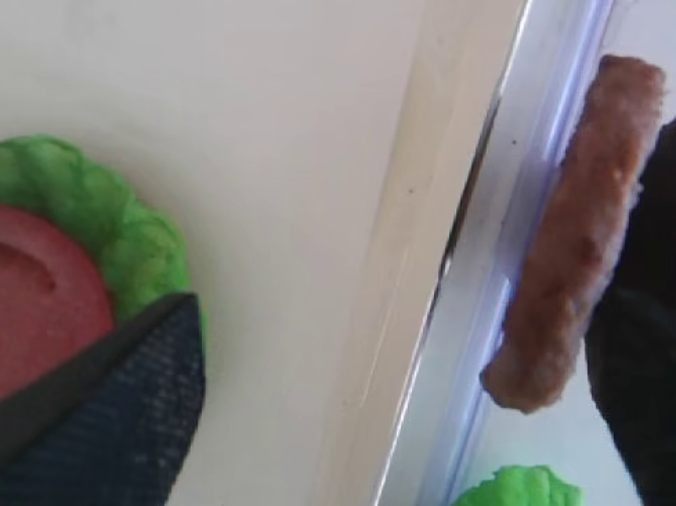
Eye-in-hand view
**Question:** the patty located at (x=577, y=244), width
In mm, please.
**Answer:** 15

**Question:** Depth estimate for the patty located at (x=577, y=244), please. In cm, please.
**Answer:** 13.0

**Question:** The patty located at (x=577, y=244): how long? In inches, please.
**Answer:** 3.2

